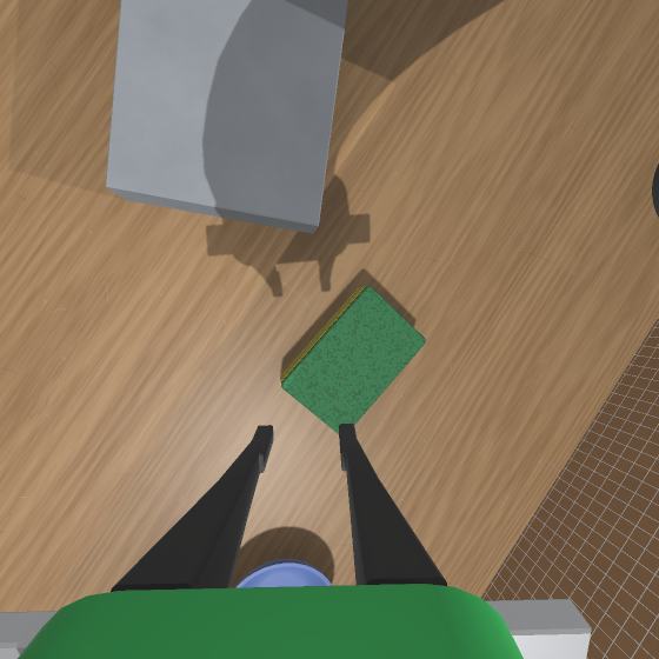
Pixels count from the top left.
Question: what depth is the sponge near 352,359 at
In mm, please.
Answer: I'd estimate 240 mm.

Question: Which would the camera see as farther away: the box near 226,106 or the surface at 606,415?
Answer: The surface at 606,415 is deeper.

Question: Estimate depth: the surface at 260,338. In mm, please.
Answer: The depth is 254 mm.

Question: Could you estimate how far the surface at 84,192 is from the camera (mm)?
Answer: Looks like 222 mm.

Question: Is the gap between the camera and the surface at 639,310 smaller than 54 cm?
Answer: yep

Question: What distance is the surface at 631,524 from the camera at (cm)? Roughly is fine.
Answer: Its depth is about 45 cm.

